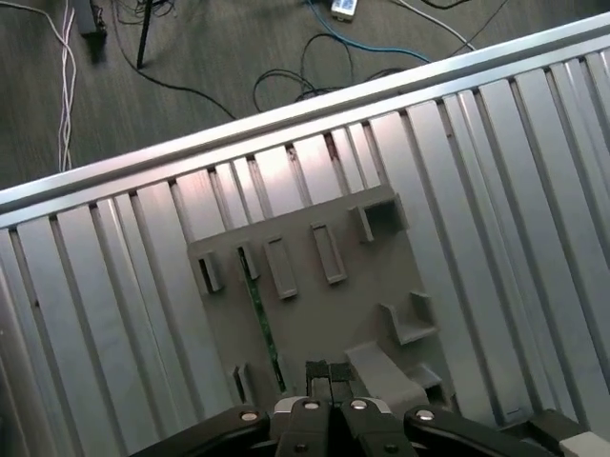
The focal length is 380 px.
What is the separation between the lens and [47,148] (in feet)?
3.882

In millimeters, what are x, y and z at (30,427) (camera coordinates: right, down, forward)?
(-258, 182, 352)

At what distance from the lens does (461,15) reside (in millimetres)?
1260

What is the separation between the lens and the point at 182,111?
1.194 m

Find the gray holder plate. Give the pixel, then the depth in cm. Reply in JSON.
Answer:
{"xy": [381, 285], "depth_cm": 36.2}

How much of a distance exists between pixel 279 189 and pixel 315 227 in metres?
0.054

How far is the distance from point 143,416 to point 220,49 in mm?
1149

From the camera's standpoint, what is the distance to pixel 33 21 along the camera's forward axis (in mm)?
1191

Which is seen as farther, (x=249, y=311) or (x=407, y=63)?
(x=407, y=63)

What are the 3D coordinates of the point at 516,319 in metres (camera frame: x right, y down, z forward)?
(0.212, 0.085, 0.373)

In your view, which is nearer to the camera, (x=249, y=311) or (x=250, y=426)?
(x=250, y=426)

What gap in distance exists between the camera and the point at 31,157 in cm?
118.2

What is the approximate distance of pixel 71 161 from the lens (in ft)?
3.872

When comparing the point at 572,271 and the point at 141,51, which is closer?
the point at 572,271

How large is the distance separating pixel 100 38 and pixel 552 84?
130.1cm

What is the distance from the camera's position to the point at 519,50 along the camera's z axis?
0.381m

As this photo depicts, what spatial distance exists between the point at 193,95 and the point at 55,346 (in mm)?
1010

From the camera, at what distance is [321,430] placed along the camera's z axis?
10.0 cm
